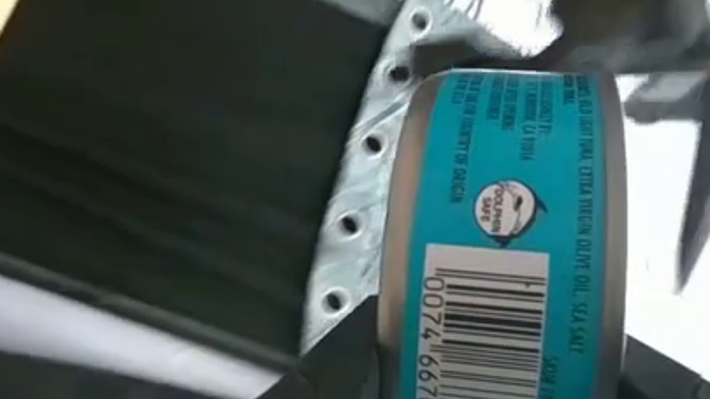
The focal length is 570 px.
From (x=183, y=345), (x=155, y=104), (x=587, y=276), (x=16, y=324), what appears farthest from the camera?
(x=155, y=104)

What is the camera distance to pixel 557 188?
8.1 cm

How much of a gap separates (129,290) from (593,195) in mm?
1149

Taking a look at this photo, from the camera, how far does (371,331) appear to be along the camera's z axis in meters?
0.09

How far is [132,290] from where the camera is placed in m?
1.12

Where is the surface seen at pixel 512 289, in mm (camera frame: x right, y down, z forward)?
(23, 13, 79)

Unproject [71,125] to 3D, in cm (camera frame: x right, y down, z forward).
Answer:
(-53.8, -14.0, 116.4)

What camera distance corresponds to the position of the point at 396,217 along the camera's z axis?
8.7 cm

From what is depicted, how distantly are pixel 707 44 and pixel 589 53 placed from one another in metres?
0.04

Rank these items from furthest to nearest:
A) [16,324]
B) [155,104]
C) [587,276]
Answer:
[155,104]
[16,324]
[587,276]

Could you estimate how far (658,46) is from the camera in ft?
0.61

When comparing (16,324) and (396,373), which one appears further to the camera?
(16,324)

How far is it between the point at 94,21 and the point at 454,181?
1279 mm

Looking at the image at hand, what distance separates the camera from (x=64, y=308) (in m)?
1.06

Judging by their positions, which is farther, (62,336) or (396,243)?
(62,336)

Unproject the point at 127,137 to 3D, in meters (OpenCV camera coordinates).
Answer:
(-0.437, -0.118, 1.170)

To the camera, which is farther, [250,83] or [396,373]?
[250,83]

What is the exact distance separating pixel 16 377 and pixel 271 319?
1.379ft

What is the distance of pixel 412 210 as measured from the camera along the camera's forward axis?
86 millimetres

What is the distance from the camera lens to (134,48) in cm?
120.1

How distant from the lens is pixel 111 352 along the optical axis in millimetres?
1025

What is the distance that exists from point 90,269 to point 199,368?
279mm

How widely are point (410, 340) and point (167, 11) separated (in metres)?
1.26
